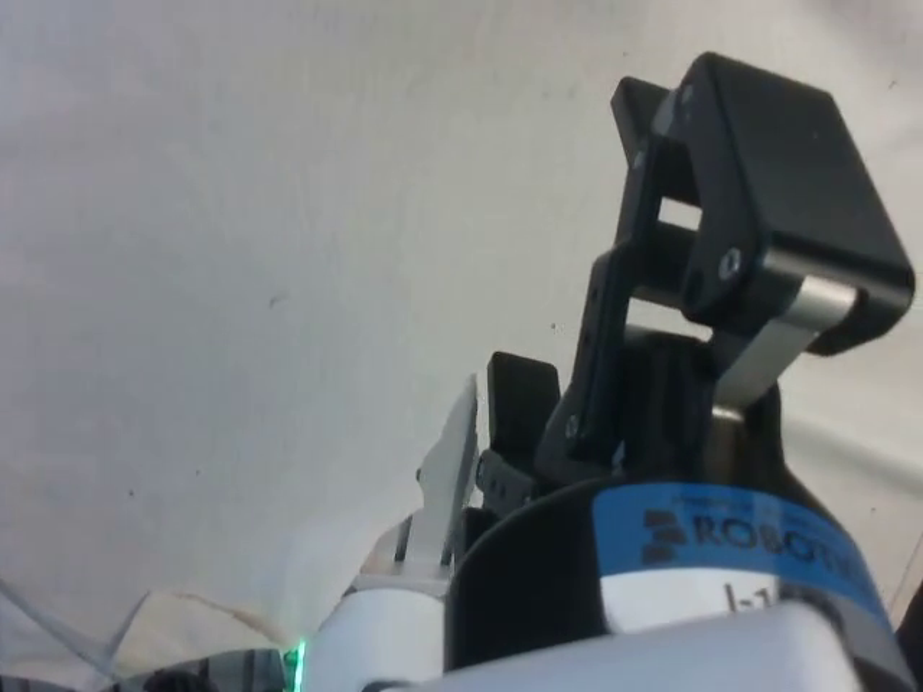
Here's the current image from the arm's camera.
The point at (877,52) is 0.0 cm above the tabletop.
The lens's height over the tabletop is 55.5 cm.
